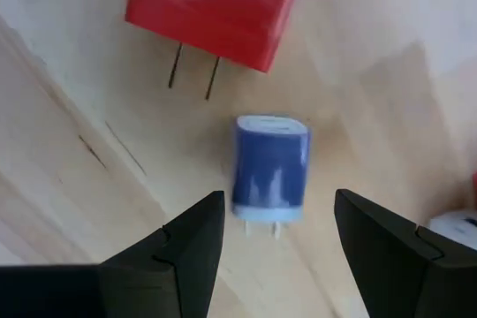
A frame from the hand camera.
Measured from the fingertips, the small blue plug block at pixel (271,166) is 0.019 m away.
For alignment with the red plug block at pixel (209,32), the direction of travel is left.
